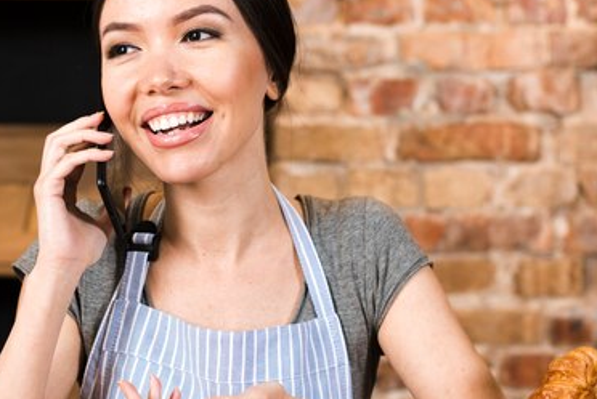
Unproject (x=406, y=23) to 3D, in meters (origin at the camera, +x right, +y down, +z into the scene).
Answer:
(0.20, -0.32, 2.57)

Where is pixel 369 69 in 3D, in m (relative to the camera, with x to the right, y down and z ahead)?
(0.13, -0.24, 2.58)

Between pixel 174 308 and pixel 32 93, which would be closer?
pixel 174 308

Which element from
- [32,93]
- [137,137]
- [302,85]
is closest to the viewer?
[137,137]

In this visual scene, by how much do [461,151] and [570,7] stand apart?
325 millimetres

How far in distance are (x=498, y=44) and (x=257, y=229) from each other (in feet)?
3.06

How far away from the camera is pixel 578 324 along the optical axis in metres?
2.64

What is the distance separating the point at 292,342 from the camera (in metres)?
1.73

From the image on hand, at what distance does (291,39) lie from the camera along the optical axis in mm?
1788

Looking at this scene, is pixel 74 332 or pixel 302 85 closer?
pixel 74 332

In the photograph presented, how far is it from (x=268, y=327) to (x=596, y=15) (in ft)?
3.71

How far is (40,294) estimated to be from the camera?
1.59 metres

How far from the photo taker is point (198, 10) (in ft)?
5.44

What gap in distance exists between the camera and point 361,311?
1.78 metres

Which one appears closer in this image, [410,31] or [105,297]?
[105,297]

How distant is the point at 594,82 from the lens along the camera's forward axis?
2.59 m

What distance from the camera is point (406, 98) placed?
259 cm

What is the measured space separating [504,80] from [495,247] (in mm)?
308

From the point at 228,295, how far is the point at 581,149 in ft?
3.45

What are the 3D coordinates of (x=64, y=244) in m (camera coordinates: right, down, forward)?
(-0.27, 0.05, 1.62)

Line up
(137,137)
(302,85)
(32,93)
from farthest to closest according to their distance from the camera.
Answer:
(32,93), (302,85), (137,137)

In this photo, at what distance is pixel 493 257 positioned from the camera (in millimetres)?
2619

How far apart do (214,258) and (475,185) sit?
0.93 m
